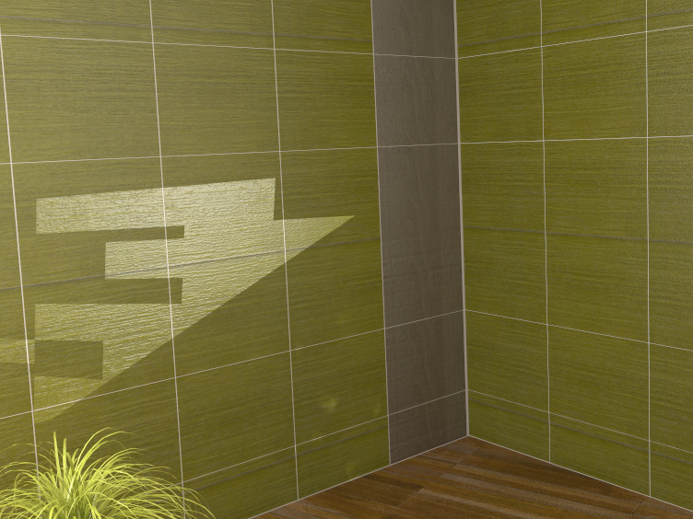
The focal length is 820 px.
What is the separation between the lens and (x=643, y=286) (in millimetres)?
3277

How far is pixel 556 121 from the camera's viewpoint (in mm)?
3517

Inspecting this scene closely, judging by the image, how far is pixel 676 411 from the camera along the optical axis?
3.23 metres

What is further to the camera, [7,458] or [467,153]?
[467,153]

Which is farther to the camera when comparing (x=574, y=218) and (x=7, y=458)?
(x=574, y=218)

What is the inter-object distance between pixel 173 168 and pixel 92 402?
35.0 inches

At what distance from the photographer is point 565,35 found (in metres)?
3.42

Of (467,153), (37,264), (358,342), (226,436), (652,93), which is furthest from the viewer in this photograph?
(467,153)

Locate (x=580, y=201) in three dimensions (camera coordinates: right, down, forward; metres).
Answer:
(1.01, -0.25, 3.47)

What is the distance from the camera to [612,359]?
3.45 metres

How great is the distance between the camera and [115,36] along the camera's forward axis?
115 inches

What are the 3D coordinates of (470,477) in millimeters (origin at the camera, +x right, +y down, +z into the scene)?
(560, 982, 3704)

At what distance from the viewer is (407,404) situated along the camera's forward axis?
3.93 metres

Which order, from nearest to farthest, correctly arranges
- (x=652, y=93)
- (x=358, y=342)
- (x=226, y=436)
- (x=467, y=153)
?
1. (x=652, y=93)
2. (x=226, y=436)
3. (x=358, y=342)
4. (x=467, y=153)

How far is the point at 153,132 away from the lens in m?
3.03

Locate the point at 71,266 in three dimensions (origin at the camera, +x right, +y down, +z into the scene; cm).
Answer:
(-95, 2, 289)

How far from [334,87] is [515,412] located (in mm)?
1768

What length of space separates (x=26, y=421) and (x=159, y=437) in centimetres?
50

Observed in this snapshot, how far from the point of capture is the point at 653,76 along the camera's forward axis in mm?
3117

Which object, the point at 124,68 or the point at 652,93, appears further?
the point at 652,93

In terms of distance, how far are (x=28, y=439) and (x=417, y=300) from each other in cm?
181

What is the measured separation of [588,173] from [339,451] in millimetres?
1641

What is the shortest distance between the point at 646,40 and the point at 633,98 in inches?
9.1
